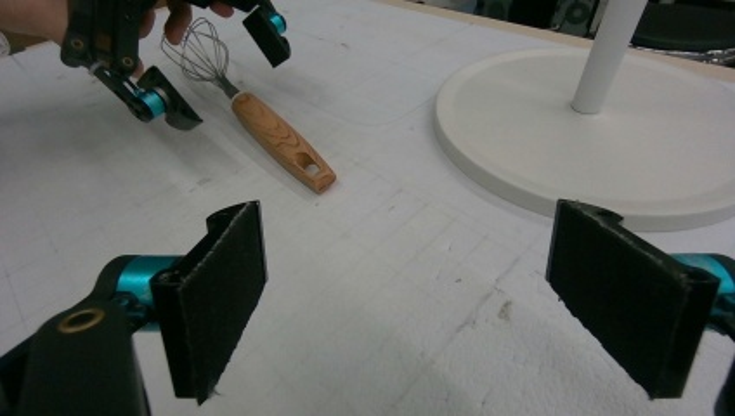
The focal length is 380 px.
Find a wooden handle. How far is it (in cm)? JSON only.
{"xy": [271, 130], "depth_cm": 25.6}
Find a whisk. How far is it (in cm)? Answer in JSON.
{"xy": [200, 54], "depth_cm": 41.1}
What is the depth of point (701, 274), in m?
0.063
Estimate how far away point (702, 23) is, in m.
0.847
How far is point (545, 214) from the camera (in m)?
0.205
